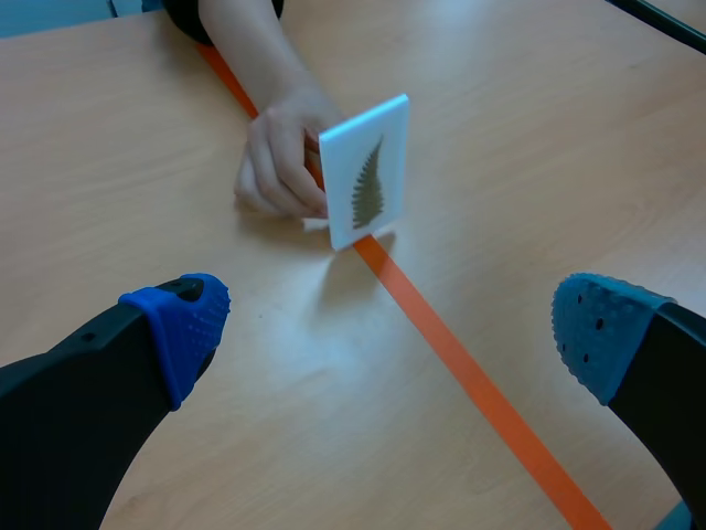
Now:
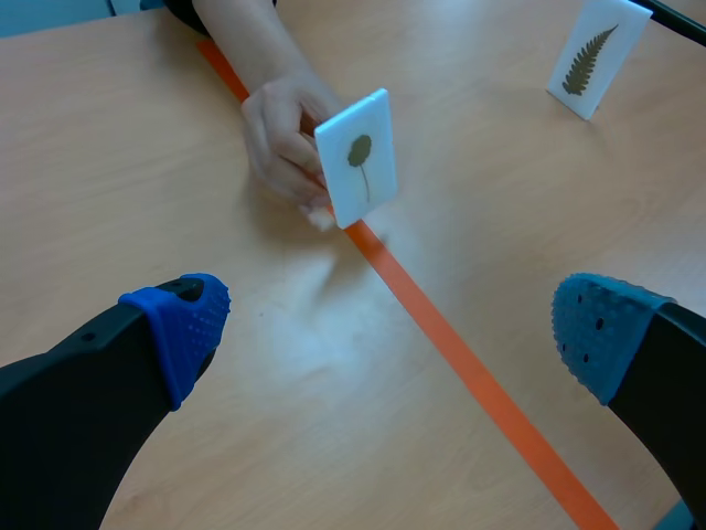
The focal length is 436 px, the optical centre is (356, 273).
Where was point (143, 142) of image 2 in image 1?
[145, 144]
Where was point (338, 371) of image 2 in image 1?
[337, 374]
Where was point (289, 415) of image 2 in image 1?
[288, 418]
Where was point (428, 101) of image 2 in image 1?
[429, 105]
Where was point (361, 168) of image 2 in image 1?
moved
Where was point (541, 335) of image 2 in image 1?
[539, 339]
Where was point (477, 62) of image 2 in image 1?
[478, 66]
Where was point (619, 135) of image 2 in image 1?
[619, 140]
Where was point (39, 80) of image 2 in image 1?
[42, 81]
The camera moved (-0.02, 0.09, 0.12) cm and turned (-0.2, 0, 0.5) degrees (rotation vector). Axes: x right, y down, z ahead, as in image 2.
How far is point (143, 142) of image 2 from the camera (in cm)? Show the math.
Match in image 1: (145, 144)
Lens distortion: small
Without the rotation = (145, 144) rotated by (0.2, 0, -0.5) degrees = (144, 144)
Disparity in y = 144 - 142 = 2 px, too small to triangulate
Depth: about 37.8 cm
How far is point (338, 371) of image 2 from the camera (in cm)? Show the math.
Match in image 1: (337, 374)
Lens distortion: small
Without the rotation = (337, 374) rotated by (0.2, 0, -0.5) degrees = (338, 373)
Disparity in y = 373 - 371 = 2 px, too small to triangulate
Depth: about 28.2 cm
